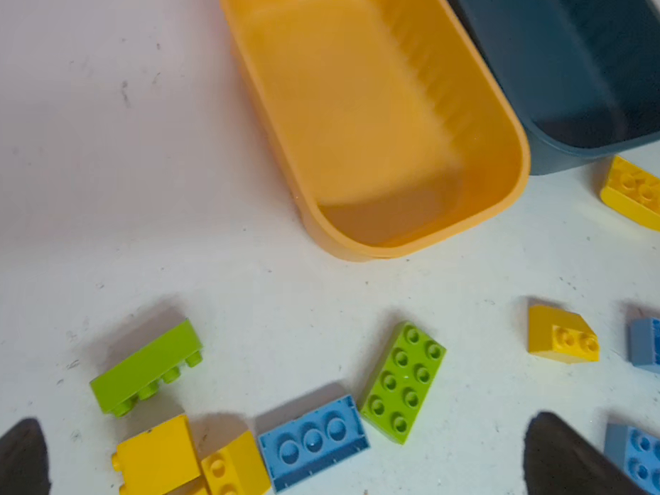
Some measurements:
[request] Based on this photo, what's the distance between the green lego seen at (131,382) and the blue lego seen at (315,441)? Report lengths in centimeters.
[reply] They're about 11.9 centimeters apart.
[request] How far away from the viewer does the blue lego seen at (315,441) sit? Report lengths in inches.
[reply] 11.7 inches, roughly.
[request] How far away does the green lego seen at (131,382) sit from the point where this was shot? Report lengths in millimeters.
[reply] Close to 276 millimeters.
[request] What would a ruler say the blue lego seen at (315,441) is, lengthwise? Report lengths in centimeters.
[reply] 6.5 centimeters or so.
